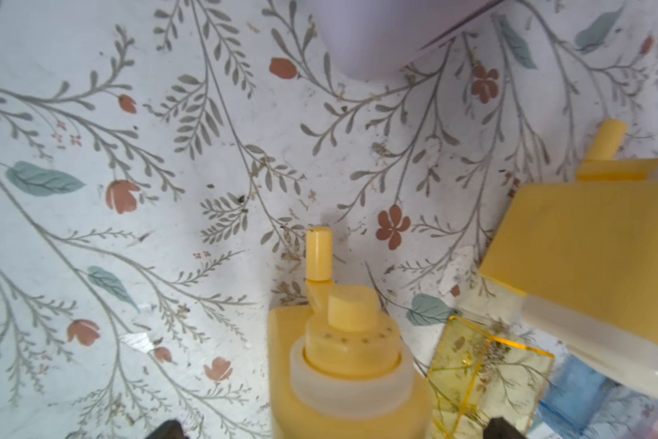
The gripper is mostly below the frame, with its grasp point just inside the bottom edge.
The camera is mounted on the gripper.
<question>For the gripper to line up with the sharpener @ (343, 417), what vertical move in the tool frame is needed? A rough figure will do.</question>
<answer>up by 1 inch</answer>
